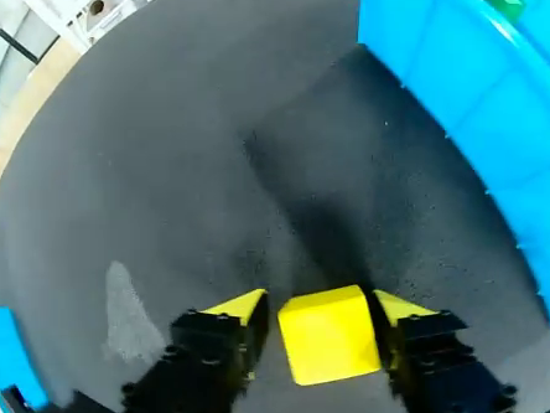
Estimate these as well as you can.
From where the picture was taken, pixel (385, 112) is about 11.7 centimetres away.
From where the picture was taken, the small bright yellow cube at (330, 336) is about 8.0 centimetres away.
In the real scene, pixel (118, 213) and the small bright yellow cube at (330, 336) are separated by 13.5 centimetres, point to point.
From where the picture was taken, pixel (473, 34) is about 5.0 centimetres away.
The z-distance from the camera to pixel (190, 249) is 12.7 centimetres.
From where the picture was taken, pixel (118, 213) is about 14.0 centimetres away.
